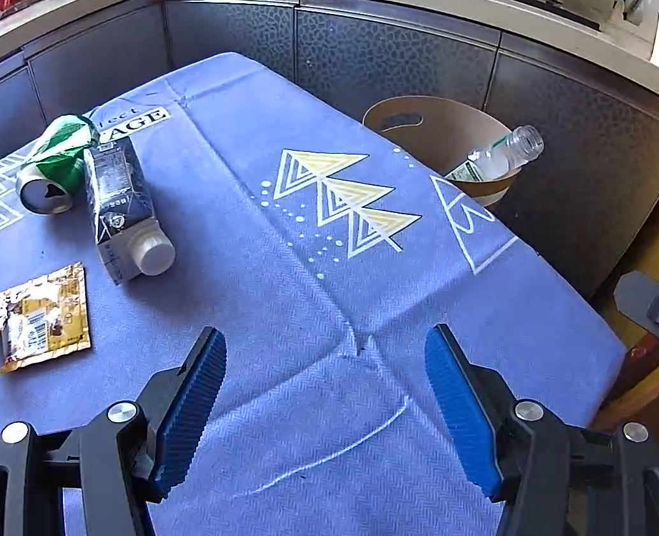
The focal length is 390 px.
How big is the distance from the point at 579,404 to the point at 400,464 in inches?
5.34

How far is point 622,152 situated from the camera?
0.505 meters

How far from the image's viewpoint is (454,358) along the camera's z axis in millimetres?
99

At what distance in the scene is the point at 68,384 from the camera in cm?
21.1

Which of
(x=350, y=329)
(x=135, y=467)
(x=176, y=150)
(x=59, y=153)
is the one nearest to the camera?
(x=135, y=467)

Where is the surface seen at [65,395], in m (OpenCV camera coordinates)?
(-0.172, 0.087, 0.206)

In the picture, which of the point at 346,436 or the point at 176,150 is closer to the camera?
the point at 346,436

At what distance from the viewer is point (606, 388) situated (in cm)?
22.7

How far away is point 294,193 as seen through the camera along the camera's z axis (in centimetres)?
32.5

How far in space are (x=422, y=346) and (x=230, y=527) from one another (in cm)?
16.3

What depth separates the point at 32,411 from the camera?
0.194 meters

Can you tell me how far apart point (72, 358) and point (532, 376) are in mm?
313

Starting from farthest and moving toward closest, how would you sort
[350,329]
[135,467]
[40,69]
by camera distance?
1. [40,69]
2. [350,329]
3. [135,467]

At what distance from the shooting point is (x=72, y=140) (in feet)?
0.982

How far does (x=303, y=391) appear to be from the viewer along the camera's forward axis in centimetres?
22.7

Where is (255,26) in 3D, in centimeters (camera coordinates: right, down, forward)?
(-15.1, -49.3, 68.4)

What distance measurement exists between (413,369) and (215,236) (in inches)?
6.88

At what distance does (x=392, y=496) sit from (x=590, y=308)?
0.696ft

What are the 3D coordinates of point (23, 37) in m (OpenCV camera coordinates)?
(-0.584, -0.424, 0.474)

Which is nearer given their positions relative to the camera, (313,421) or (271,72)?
(313,421)

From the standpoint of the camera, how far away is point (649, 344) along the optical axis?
0.440 meters

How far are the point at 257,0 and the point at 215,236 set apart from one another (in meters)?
0.616

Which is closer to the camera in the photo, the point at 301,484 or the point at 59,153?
the point at 301,484
